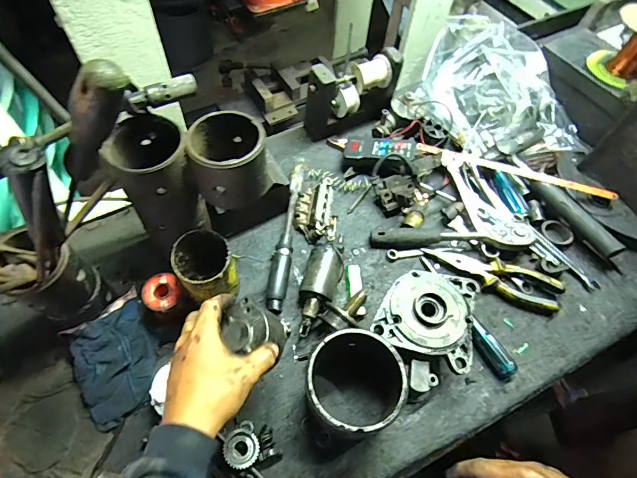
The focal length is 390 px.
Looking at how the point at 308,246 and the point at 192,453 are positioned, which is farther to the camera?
the point at 308,246

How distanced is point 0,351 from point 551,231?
84.3 centimetres

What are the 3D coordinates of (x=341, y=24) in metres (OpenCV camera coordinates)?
(0.062, -0.611, 1.113)

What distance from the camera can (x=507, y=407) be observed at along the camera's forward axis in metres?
0.528

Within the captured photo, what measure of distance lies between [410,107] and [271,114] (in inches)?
15.27

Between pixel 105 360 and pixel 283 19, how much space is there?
233.6 cm

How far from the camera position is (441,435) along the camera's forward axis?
1.666 ft

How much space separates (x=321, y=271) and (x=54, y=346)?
383mm

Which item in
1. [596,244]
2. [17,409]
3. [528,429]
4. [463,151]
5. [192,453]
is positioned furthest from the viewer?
[528,429]

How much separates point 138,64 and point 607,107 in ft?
2.456

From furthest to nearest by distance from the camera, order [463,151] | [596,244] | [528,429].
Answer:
[528,429]
[463,151]
[596,244]

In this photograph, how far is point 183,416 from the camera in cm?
33.3

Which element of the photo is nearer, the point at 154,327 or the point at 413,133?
the point at 154,327

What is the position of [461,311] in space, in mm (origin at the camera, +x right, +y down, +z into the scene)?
(182, 94, 520)

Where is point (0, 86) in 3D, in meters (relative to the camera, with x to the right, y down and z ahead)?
(-0.510, -0.245, 0.581)

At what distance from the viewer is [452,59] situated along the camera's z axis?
74.5cm

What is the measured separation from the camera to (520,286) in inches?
24.20

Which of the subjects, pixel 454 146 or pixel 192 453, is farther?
pixel 454 146

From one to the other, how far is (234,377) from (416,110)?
1.842ft

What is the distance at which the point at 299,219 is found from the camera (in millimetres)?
637

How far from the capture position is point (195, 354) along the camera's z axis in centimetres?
36.9

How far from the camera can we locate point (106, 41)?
0.572 meters

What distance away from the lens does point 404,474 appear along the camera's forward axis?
1.655 feet
